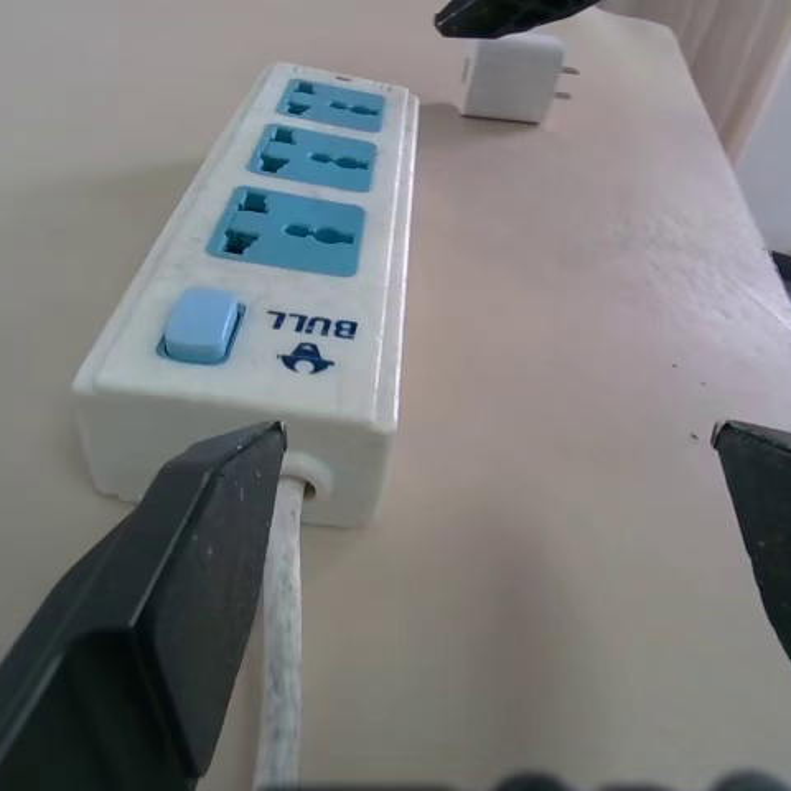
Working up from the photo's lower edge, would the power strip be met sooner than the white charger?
Yes.
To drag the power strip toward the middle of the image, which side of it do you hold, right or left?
Right.
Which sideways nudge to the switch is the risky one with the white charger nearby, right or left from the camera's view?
Right.
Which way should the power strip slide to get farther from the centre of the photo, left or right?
Left.
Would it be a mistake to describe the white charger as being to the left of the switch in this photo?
Yes.
